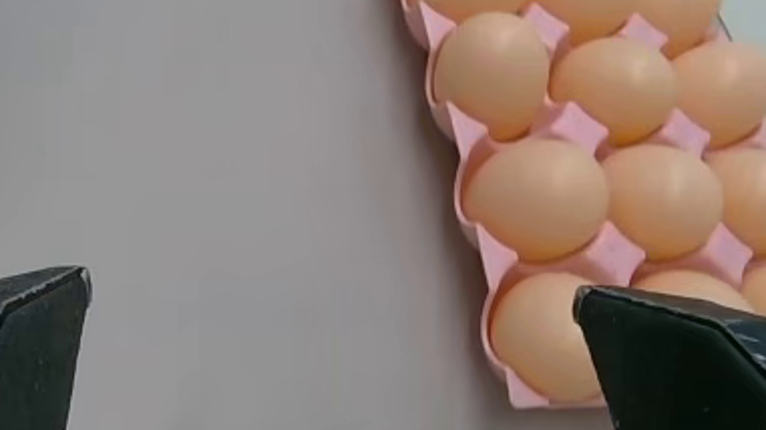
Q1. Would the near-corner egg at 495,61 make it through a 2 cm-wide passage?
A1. no

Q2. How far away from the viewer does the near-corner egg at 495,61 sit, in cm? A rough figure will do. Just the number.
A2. 26

